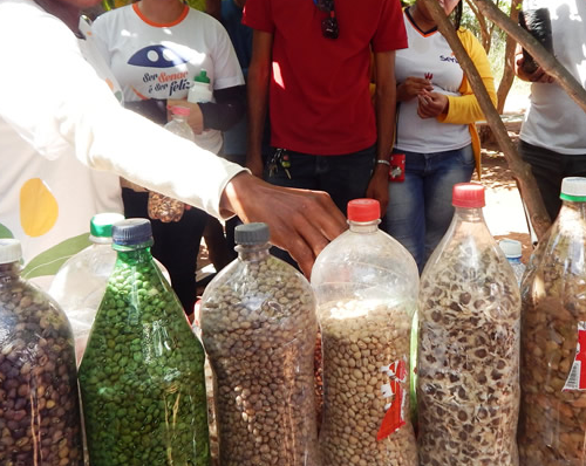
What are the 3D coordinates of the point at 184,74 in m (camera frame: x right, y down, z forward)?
(-0.38, -0.57, 2.43)

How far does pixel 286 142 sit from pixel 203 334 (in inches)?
72.3

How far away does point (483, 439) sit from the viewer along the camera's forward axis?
3.19 ft

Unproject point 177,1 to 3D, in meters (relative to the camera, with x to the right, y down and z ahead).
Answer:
(-0.42, -0.85, 2.51)

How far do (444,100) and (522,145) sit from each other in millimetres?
456

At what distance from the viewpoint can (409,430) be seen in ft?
3.32

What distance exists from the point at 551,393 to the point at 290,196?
0.48 meters

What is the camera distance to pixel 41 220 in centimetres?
142

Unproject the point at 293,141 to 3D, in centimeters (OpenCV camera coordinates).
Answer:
(0, -37, 271)

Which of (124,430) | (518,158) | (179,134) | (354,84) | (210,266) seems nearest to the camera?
(124,430)

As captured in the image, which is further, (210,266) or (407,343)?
(210,266)

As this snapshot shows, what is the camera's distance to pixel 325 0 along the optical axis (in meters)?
2.56

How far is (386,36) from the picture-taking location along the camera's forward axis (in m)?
2.68

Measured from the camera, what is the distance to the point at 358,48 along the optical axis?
8.60 feet

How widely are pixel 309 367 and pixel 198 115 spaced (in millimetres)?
1380

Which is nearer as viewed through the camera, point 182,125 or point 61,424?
point 61,424

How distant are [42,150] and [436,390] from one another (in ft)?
2.60

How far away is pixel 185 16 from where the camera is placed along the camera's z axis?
251 cm

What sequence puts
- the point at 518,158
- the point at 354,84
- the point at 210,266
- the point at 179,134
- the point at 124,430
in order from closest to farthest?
the point at 124,430 < the point at 518,158 < the point at 179,134 < the point at 354,84 < the point at 210,266

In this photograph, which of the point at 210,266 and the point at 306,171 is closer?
the point at 306,171

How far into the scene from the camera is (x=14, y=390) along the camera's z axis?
2.72 feet

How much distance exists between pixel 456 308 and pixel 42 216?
0.89 meters

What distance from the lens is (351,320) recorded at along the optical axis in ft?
3.13
